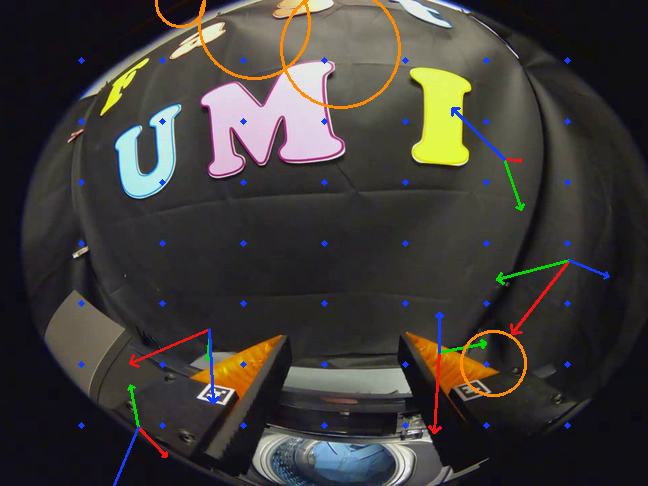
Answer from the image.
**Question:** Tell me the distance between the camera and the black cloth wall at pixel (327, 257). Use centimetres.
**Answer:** around 54.5 cm

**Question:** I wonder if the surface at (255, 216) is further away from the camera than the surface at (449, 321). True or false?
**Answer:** false

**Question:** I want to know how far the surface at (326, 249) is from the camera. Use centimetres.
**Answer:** around 53.5 cm

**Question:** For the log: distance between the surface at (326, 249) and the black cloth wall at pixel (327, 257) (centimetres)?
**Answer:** around 2.6 cm

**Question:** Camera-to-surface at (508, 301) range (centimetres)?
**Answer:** around 53.5 cm

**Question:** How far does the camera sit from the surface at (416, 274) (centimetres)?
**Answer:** around 54.0 cm

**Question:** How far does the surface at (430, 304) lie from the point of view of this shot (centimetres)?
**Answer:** around 58.9 cm

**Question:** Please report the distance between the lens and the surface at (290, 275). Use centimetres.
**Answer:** around 58.2 cm

